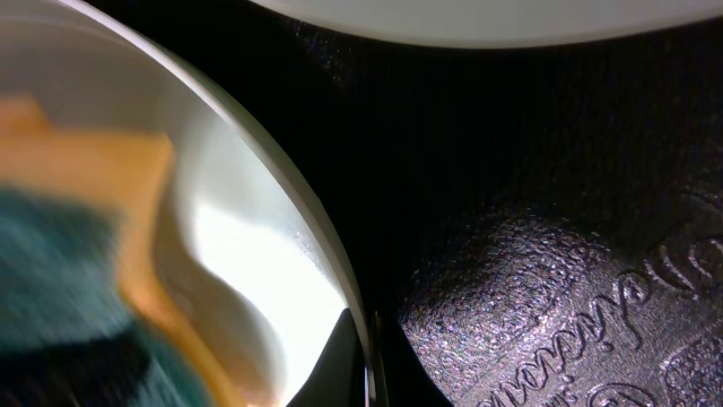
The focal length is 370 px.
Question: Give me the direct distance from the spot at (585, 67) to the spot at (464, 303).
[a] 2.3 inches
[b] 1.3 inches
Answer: [a] 2.3 inches

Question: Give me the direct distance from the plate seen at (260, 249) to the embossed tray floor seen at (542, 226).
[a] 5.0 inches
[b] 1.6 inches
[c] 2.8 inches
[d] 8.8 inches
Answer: [c] 2.8 inches

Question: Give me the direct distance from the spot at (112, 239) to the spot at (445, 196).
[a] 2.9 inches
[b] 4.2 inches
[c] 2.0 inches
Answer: [b] 4.2 inches

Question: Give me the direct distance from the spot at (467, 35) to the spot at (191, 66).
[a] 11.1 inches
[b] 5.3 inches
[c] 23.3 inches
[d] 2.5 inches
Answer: [d] 2.5 inches

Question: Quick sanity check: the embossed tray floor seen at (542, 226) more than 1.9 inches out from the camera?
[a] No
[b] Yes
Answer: [b] Yes

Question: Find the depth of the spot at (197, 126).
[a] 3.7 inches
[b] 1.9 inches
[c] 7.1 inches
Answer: [a] 3.7 inches

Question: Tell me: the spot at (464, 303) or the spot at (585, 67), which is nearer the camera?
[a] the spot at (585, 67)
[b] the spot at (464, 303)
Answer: [a] the spot at (585, 67)

